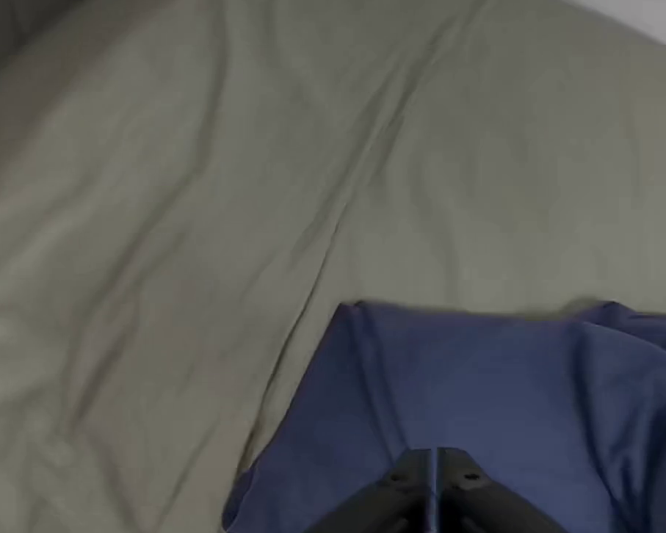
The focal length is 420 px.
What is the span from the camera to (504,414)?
218 mm

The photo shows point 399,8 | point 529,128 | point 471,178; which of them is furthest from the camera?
point 399,8

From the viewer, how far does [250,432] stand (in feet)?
0.730

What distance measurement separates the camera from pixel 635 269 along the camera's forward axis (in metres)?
0.290

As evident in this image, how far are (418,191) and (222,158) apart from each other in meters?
0.155

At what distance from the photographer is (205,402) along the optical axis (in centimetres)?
22.9

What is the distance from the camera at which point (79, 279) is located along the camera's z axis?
26.2 cm

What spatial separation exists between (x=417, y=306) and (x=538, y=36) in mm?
474

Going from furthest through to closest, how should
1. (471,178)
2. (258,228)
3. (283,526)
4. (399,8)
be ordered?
(399,8)
(471,178)
(258,228)
(283,526)

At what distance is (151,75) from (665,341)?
51.3cm

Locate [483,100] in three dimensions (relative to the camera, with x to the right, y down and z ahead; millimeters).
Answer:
(145, -170, 382)

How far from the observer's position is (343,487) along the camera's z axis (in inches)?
7.87

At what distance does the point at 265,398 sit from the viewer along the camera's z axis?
232 mm

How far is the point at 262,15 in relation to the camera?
1.442ft

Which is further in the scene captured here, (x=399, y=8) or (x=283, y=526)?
(x=399, y=8)

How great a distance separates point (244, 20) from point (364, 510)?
1.639 feet

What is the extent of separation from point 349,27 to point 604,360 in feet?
1.408

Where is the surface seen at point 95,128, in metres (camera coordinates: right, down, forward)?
(-0.220, -0.121, 0.334)

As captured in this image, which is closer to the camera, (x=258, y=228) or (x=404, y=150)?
(x=258, y=228)

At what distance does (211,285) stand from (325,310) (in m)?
0.076

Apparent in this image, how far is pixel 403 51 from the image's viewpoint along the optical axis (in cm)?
41.6

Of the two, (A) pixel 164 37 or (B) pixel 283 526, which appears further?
(A) pixel 164 37

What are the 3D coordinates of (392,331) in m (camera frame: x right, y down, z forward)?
(0.035, 0.039, 0.244)
